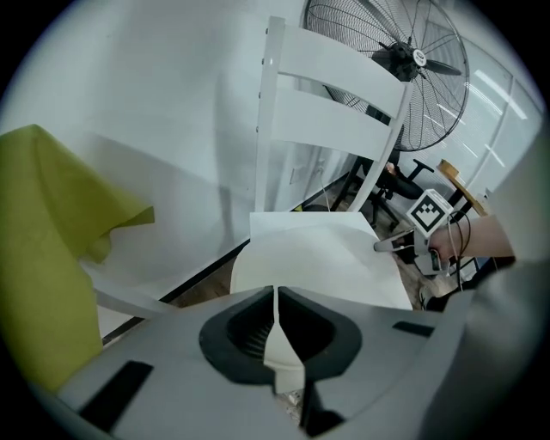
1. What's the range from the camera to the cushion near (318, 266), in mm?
269 mm from the camera.
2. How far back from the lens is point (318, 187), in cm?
Point (318, 187) sits about 110.5 cm away.
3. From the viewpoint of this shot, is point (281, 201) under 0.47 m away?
No
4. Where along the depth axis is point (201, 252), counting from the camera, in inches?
It's 19.7 in away.
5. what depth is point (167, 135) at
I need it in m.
Point (167, 135) sits about 0.195 m away.
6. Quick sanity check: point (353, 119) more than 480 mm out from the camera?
No
